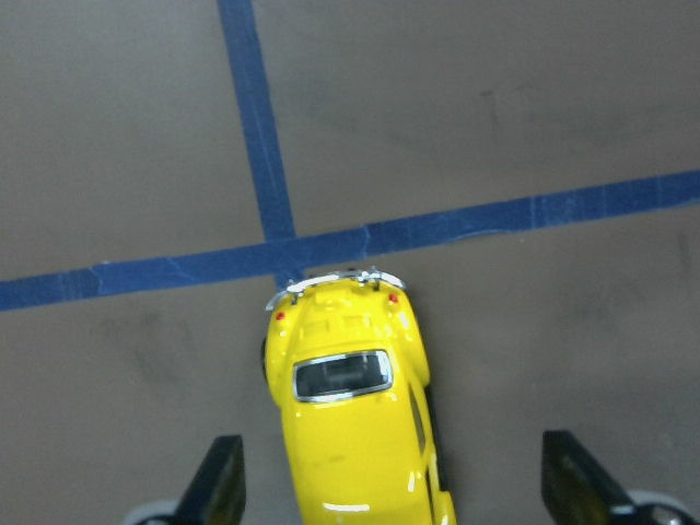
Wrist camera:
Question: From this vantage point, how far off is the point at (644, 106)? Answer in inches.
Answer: 5.7 inches

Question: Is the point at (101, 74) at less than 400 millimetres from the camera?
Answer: yes

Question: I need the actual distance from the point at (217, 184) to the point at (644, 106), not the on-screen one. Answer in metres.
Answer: 0.128 metres

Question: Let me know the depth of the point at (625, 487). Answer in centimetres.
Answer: 16.5 centimetres

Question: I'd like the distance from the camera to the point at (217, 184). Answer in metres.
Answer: 0.157 metres

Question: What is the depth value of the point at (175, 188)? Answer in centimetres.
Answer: 15.8 centimetres

